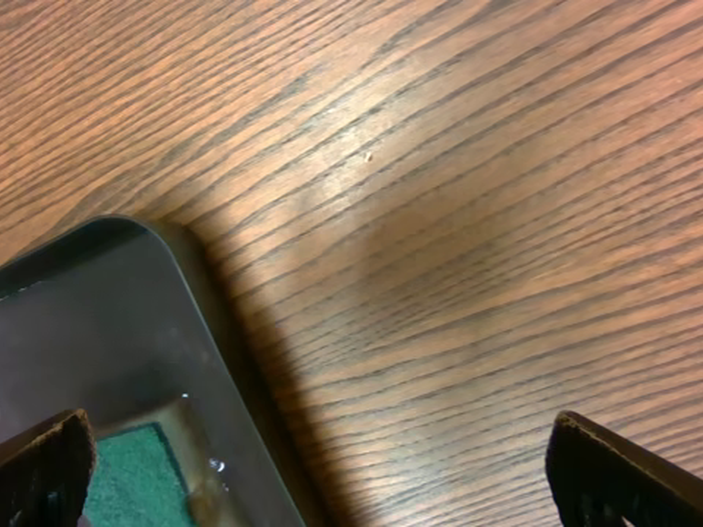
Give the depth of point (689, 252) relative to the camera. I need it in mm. 197
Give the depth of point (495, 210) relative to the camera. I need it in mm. 200
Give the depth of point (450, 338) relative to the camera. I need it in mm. 212
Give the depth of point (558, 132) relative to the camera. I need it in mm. 192
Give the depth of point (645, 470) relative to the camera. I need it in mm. 71
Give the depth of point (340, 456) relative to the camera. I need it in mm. 228
